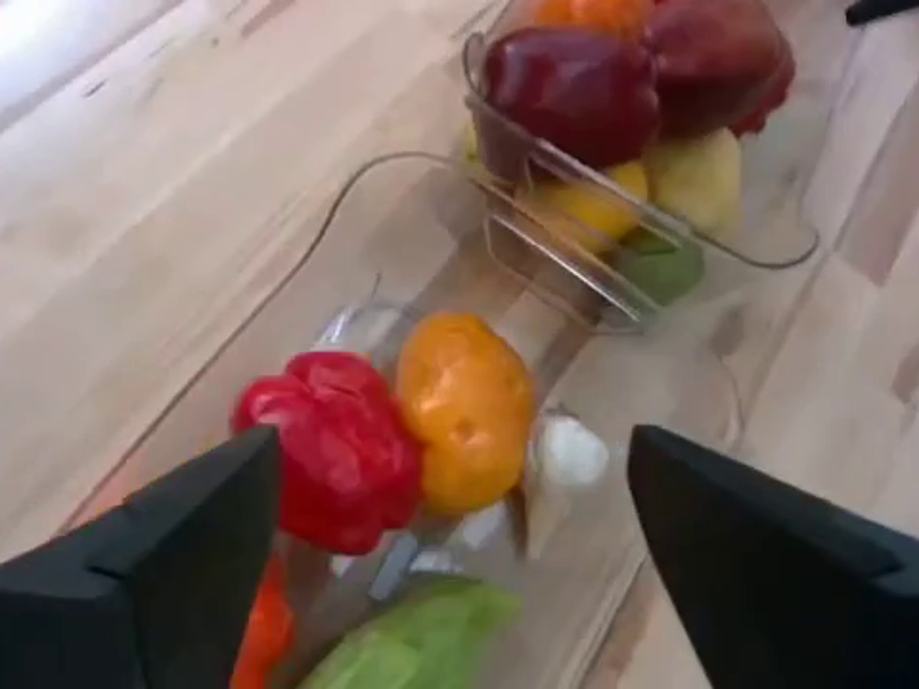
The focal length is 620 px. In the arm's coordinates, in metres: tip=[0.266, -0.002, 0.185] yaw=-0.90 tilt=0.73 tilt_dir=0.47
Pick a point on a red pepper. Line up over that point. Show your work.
Red pepper: at (345, 450)
Spot straight below the gripper: (375, 524)
Error right in the picture ≈ -0.013 m
Error up in the picture ≈ 0.026 m
Picture right, in the arm's axes = (cos(yaw), sin(yaw)) = (cos(-0.90), sin(-0.90)) = (0.622, -0.783)
Picture up, in the arm's axes = (-sin(yaw), cos(yaw)) = (0.783, 0.622)
Move = error right × picture right + error up × picture up = -0.013 × (0.622, -0.783) + 0.026 × (0.783, 0.622) = (0.012, 0.026) m
New position = tip + move = (0.266, -0.002) + (0.012, 0.026) = (0.278, 0.024) m
Distance to move = √(0.012² + 0.026²) = 0.029 m
Already lined up (within 0.02 m)? 0.029 ≥ 0.02, so no
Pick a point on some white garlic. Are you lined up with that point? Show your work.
White garlic: at (567, 456)
Spot straight below the gripper: (375, 524)
Error right in the picture ≈ 0.088 m
Error up in the picture ≈ 0.032 m
Picture right, in the arm's axes = (cos(yaw), sin(yaw)) = (cos(-0.90), sin(-0.90)) = (0.622, -0.783)
Picture up, in the arm's axes = (-sin(yaw), cos(yaw)) = (0.783, 0.622)
Move = error right × picture right + error up × picture up = 0.088 × (0.622, -0.783) + 0.032 × (0.783, 0.622) = (0.080, -0.049) m
New position = tip + move = (0.266, -0.002) + (0.080, -0.049) = (0.346, -0.051) m
Distance to move = √(0.080² + (-0.049)²) = 0.094 m
Lined up (within 0.02 m)? 0.094 ≥ 0.02, so no
